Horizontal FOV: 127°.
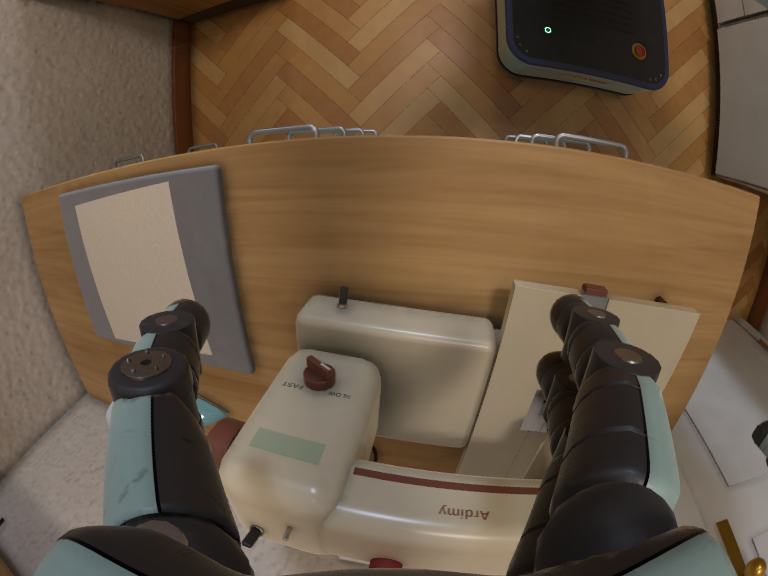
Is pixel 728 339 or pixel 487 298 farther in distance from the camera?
pixel 728 339

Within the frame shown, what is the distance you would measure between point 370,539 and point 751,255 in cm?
182.1

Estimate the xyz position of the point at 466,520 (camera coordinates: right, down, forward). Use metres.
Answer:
(0.061, 0.172, 0.211)

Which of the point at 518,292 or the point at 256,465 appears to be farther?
the point at 518,292

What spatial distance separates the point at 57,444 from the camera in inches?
22.00

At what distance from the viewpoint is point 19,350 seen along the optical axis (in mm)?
528

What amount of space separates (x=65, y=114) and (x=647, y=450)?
1.201 m

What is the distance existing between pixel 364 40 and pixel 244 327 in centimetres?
99.1

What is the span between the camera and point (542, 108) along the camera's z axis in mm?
930

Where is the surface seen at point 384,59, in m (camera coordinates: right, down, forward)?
(0.002, -0.741, 0.954)

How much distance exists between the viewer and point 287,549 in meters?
0.467

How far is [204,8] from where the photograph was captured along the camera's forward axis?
0.842 m

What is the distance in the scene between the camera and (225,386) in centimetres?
55.9

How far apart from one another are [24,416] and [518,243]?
3.906 ft

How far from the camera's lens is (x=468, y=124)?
100.1 centimetres

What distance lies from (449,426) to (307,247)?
0.287 m

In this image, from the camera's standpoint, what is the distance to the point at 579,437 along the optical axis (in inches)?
2.33

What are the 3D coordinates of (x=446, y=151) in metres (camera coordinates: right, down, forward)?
(0.066, -0.145, 0.343)

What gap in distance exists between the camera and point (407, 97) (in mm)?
998

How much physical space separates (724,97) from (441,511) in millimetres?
1439

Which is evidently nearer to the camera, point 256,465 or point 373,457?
point 256,465

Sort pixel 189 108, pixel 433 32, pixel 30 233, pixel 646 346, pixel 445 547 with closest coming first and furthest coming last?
pixel 445 547, pixel 646 346, pixel 30 233, pixel 433 32, pixel 189 108

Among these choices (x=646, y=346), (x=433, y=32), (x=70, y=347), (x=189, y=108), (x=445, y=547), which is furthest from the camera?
(x=189, y=108)
